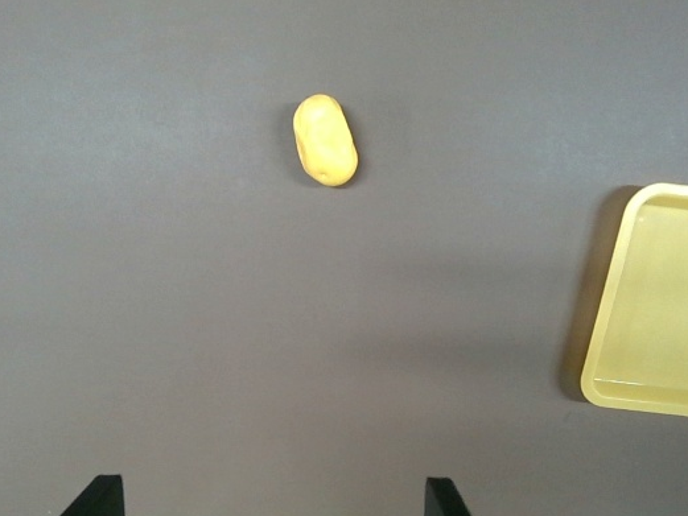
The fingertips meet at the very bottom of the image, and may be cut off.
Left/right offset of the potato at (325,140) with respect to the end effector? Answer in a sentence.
The lateral move that lines the hand up with the potato at (325,140) is 28 mm to the right.
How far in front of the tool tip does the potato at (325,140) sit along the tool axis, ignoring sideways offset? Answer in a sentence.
The approach-axis offset between the TCP and the potato at (325,140) is 369 mm.
